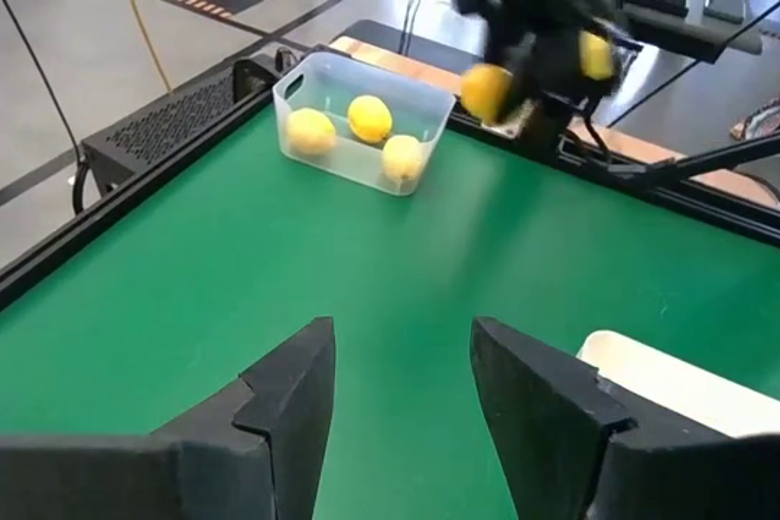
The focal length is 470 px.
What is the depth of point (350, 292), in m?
0.453
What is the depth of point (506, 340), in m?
0.091
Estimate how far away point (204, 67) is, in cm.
250.4
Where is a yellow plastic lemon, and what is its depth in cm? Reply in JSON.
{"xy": [367, 110], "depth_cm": 59.7}
